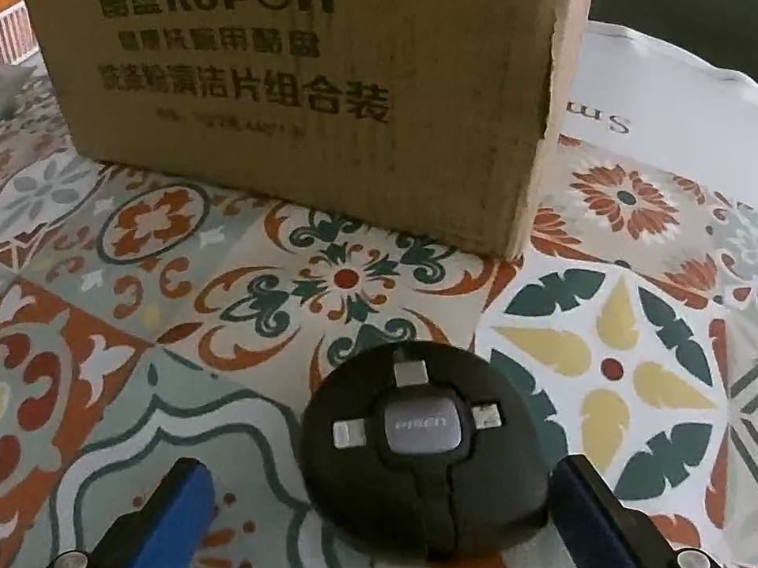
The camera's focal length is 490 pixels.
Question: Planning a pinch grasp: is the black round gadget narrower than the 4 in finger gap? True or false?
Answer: True

